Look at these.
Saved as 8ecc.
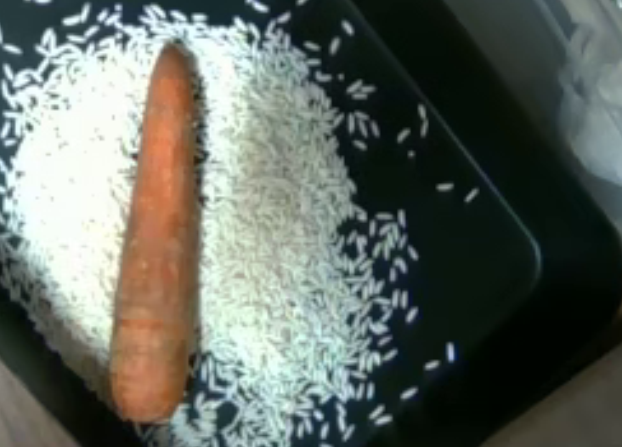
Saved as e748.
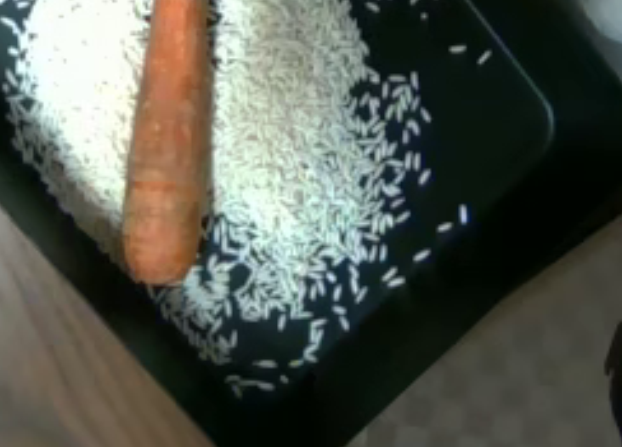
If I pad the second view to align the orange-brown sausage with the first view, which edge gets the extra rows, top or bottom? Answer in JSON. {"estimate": "top"}
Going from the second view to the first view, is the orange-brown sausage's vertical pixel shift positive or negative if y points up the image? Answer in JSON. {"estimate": "negative"}
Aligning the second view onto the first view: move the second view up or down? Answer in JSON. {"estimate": "down"}
